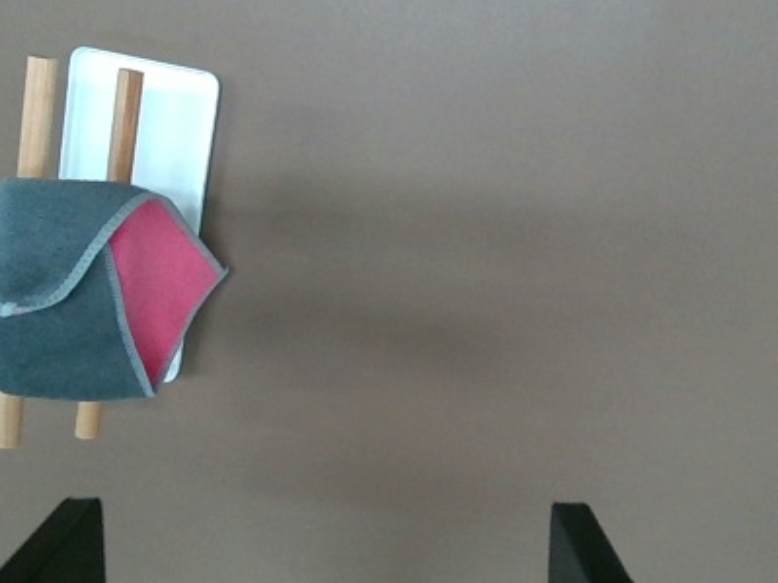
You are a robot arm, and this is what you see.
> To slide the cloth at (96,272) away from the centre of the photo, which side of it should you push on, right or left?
Right
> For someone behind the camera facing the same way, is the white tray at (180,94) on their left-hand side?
Yes
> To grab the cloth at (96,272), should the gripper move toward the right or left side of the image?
Left
